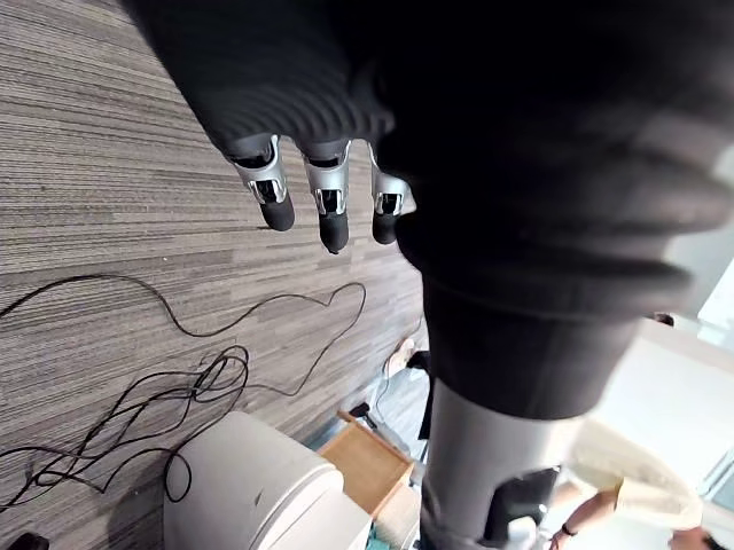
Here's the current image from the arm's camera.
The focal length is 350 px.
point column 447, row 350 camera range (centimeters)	7.3
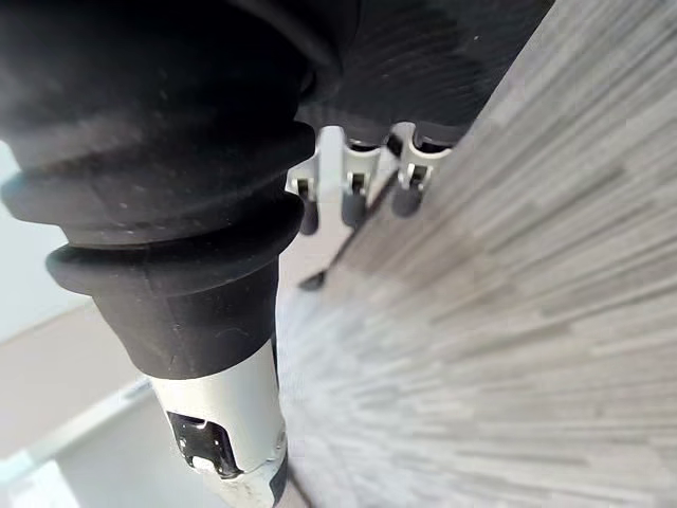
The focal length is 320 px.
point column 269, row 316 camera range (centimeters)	7.9
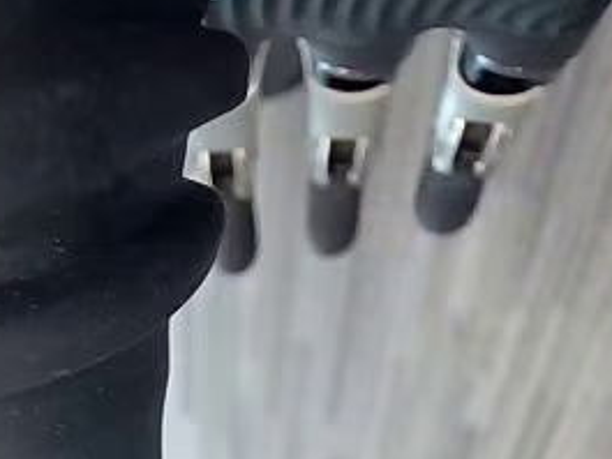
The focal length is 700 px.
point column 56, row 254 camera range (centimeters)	5.7
